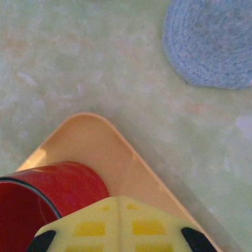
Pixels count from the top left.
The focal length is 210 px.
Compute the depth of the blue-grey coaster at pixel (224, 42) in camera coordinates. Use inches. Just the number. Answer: 6.7
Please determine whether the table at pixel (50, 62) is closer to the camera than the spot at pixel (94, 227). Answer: no
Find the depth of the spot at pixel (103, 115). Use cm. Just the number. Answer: 19.9
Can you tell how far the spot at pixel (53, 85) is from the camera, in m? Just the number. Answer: 0.211
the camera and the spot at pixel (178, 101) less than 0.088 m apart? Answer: no
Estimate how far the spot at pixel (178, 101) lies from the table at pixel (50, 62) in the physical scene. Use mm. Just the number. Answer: 137
